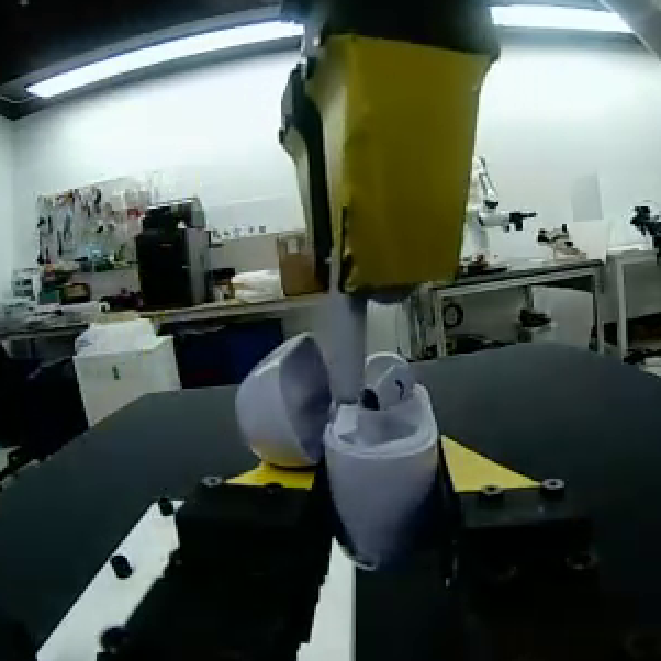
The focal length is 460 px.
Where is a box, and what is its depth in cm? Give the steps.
Position in the image: (293, 247)
Edges: (293, 234), (302, 293)
Apparent size = √((302 - 293)² + (293 - 234)²) = 60 px
Actual size ≈ 31.9 cm
Depth = focal length × actual size / apparent size = 460 × 31.9 / 60 = 244.6 cm
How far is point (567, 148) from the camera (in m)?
3.222
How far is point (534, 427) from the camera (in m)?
0.400
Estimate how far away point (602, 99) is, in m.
3.256
